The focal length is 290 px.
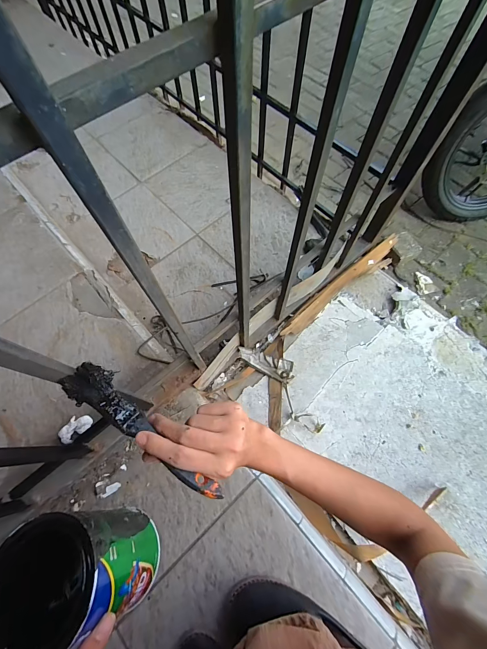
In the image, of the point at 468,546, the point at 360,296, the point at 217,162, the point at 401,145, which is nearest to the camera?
the point at 401,145

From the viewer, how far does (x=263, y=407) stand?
64.0 cm

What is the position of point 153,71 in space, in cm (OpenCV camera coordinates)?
(-4.9, -13.6, 15.5)

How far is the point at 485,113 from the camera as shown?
83.3 cm

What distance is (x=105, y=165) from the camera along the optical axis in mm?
961

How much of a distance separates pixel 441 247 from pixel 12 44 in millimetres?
1235

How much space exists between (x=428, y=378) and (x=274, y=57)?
120.5 cm

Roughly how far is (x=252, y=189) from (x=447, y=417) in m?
0.82

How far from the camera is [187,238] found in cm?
86.4

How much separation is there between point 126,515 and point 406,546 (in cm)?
30.2

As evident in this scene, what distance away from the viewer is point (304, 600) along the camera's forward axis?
0.42 meters

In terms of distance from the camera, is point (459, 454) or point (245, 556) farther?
point (459, 454)

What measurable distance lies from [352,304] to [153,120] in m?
0.99

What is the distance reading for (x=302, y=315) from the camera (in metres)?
0.73

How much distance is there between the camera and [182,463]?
0.24 meters

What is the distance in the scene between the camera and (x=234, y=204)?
0.27 metres

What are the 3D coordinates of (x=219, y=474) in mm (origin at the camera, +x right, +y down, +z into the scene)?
(-21, 132, 249)

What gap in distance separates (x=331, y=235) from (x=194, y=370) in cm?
36.4

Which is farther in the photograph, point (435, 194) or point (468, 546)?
point (435, 194)

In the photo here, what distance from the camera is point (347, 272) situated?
78.5cm

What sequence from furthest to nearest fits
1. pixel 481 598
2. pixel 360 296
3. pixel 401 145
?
pixel 360 296 → pixel 401 145 → pixel 481 598

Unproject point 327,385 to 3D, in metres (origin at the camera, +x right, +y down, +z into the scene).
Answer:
(0.191, 0.141, 0.650)
